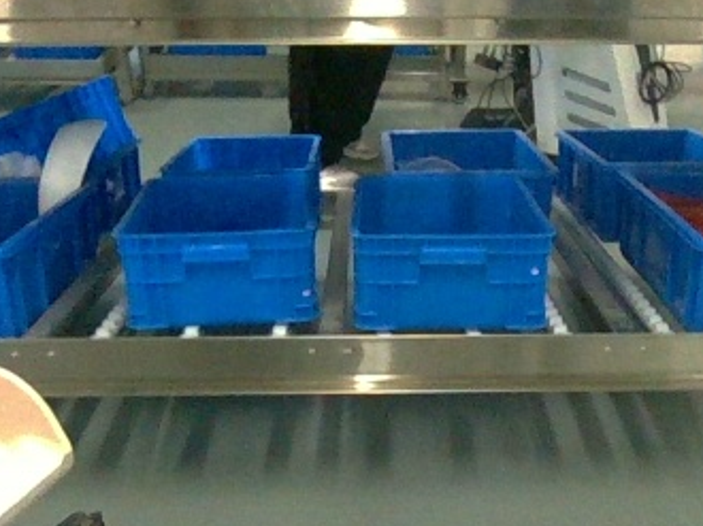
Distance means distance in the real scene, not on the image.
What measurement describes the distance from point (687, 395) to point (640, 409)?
12.9 cm

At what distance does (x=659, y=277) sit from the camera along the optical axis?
1499mm

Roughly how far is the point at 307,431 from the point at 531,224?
1.974 ft

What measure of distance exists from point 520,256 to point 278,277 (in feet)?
1.270

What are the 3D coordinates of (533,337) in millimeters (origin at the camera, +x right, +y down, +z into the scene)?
(281, 116, 1302)

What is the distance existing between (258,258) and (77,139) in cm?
57.1

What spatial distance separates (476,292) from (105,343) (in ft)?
1.898

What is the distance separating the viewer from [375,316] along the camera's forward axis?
1365mm

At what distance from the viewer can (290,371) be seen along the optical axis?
4.325 ft

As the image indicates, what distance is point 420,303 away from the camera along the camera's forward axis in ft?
4.446

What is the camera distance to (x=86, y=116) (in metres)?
1.919

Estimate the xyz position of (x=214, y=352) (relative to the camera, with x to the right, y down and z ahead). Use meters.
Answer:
(-0.210, 0.139, 1.305)

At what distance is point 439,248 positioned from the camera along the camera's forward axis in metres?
1.310

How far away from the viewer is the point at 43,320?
138.7 cm

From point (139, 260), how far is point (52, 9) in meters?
0.405

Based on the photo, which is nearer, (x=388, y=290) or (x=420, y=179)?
(x=388, y=290)

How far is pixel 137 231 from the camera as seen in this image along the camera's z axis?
1493 mm

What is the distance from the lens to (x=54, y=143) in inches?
67.87

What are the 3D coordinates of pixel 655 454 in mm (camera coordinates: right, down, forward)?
(586, 370, 1596)
